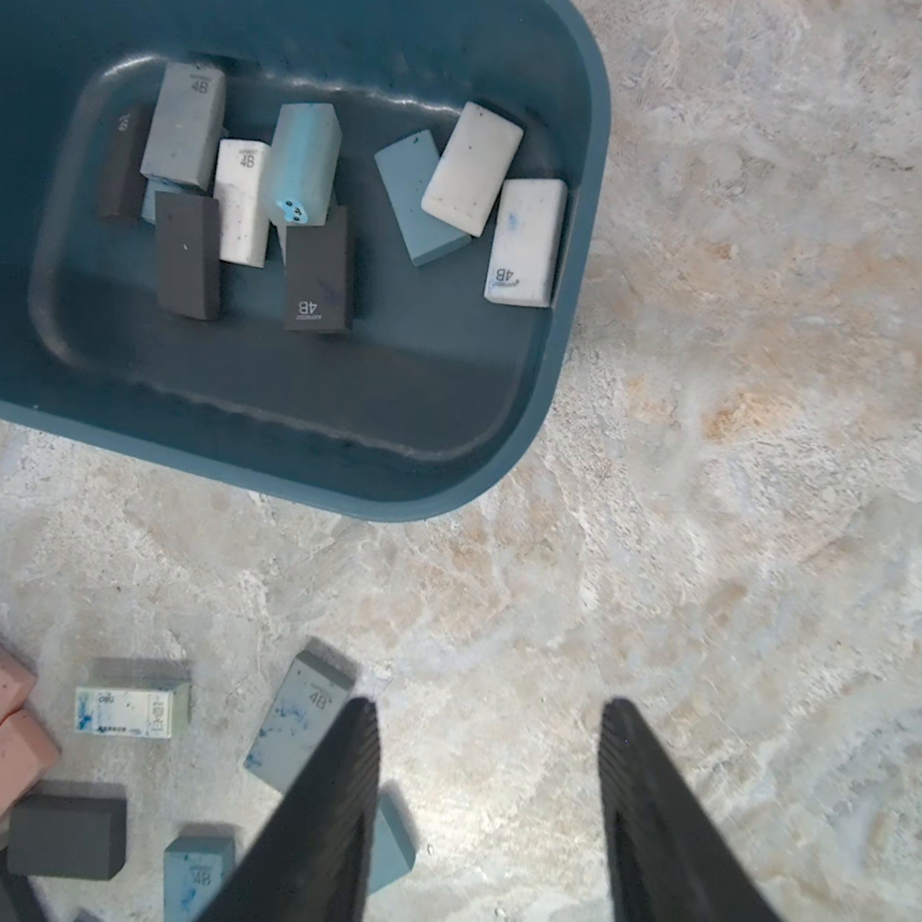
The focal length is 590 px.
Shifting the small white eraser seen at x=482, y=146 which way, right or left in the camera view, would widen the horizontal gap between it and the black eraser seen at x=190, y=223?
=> Right
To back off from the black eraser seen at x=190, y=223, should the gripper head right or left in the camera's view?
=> Right
